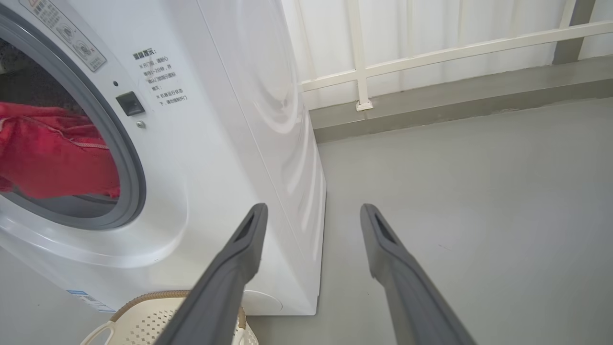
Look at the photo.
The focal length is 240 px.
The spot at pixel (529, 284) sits three hundred ninety millimetres from the camera.
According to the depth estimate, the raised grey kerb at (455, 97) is eight hundred eighty-two millimetres from the camera.
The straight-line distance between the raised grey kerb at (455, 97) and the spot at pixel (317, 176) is six hundred sixty-four millimetres.
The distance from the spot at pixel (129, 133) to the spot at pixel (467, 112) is one thousand fourteen millimetres.
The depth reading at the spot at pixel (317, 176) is six hundred twenty-three millimetres.
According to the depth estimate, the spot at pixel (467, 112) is eight hundred sixty millimetres from the camera.
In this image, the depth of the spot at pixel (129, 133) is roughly two hundred fifty-five millimetres.
